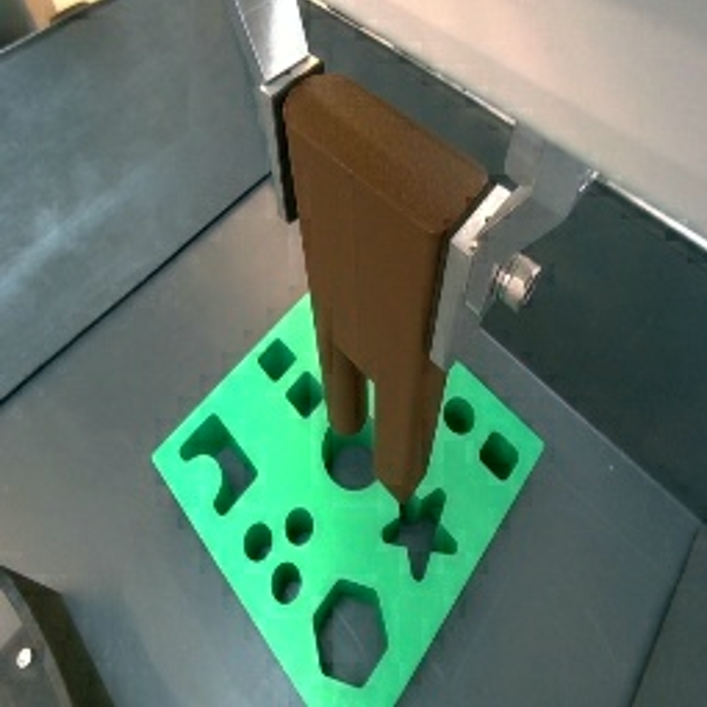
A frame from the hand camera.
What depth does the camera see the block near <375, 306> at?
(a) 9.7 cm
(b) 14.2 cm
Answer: b
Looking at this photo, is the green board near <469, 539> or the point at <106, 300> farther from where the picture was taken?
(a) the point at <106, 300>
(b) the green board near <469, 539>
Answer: a
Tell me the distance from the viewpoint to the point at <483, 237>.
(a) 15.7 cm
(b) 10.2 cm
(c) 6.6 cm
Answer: b
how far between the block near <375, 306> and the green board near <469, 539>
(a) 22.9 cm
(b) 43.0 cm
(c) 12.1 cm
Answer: a
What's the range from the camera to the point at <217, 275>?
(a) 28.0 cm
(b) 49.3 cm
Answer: b
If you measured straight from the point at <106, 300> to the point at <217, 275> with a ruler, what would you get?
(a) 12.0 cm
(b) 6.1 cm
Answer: a
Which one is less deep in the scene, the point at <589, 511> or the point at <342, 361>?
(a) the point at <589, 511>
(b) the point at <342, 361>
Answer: b
